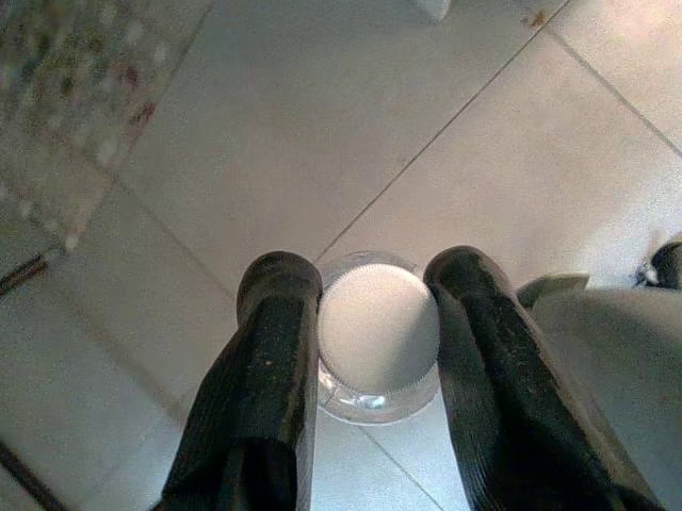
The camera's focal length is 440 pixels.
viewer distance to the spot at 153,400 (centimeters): 76
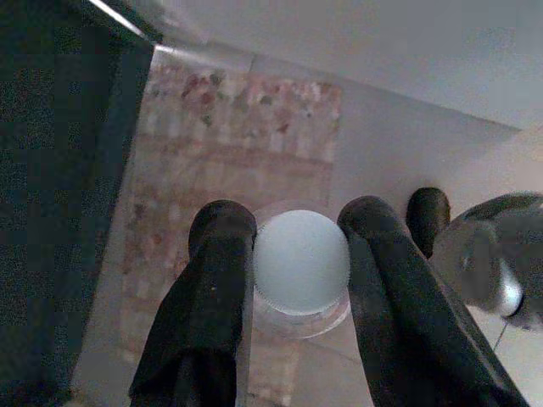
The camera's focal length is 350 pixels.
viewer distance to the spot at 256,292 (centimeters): 9
